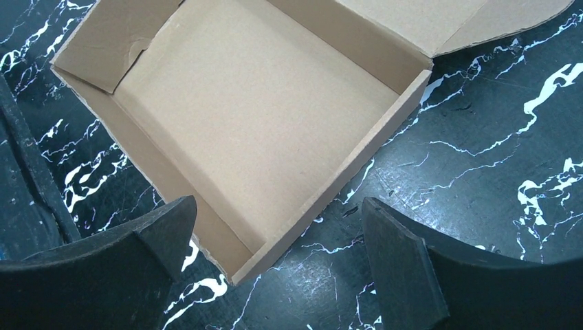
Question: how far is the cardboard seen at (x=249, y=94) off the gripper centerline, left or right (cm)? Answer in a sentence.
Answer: The off-center distance of the cardboard seen at (x=249, y=94) from the gripper centerline is 2.9 centimeters to the left.

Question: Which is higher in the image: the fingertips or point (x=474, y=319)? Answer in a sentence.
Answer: In the image, the fingertips appear higher than point (x=474, y=319).

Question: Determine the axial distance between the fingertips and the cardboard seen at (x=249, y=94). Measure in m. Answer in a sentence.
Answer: The forward offset of the cardboard seen at (x=249, y=94) from the gripper's fingertips along the gripper's pointing direction is 0.147 meters.

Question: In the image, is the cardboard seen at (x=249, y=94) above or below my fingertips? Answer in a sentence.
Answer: The cardboard seen at (x=249, y=94) appears above the fingertips in the image.

